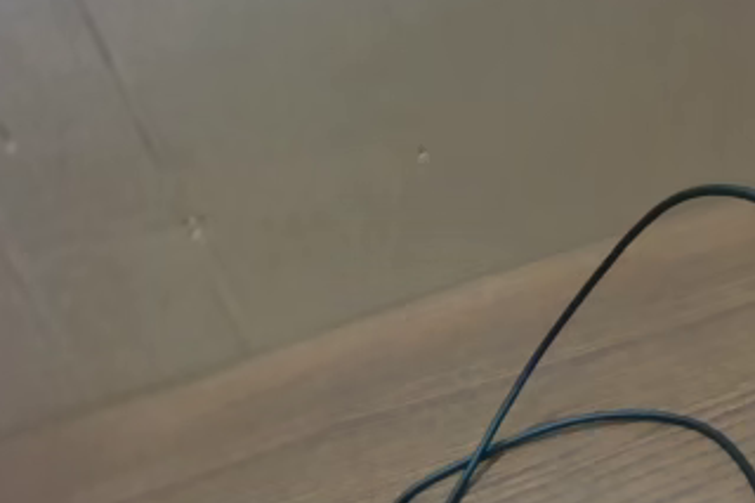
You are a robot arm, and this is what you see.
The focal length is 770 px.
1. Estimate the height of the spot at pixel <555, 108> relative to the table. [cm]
11.5 cm
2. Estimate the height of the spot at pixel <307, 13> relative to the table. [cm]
23.8 cm
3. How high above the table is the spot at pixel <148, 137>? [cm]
19.3 cm
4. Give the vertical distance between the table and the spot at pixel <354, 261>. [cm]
4.8 cm
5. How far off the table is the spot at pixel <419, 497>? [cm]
0.0 cm
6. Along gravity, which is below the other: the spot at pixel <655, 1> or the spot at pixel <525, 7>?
the spot at pixel <655, 1>
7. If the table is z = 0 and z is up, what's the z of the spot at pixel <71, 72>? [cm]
25.4 cm
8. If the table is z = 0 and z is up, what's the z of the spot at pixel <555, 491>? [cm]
0.0 cm
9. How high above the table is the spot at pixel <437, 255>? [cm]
3.1 cm
